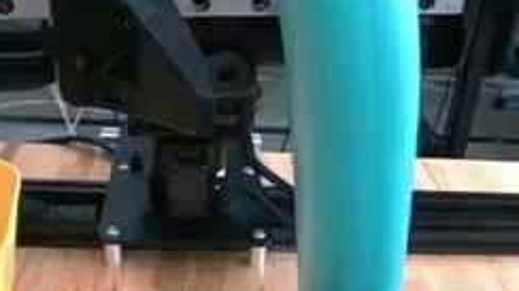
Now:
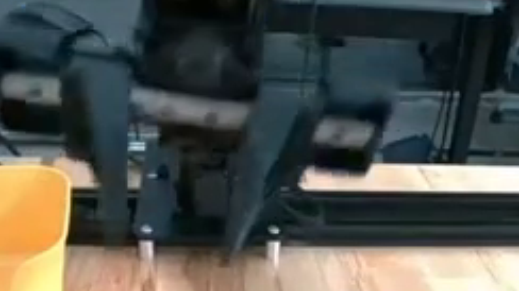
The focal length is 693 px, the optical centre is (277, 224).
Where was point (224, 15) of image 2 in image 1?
moved
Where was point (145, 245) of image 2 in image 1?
[111, 249]
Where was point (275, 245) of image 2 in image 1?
[260, 252]
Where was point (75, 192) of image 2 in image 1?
[30, 186]
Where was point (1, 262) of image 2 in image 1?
out of view
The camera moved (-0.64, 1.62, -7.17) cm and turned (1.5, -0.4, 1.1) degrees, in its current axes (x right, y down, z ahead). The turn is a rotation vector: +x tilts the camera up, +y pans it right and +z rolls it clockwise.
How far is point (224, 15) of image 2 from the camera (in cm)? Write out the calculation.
Match in image 1: it moved, so can't triangulate
Depth: about 30.5 cm
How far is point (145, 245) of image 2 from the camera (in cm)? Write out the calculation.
Match in image 1: (111, 249)
Lens distortion: small
Corrected for the turn = (111, 249) rotated by (-1.5, 0.4, -1.1) degrees = (117, 270)
Disparity in x = 117 - 145 = -28 px
Pixels from centre = 117 - 277 = -160 px
Depth = (focal length * move right - pixels from centre * move ahead) / disparity = (693 * (-0.64) - (-160) * (-7.17)) / (-28) = (-443.52 - 1147.2) / (-28) = -1590.72 / (-28) = 56.8 cm
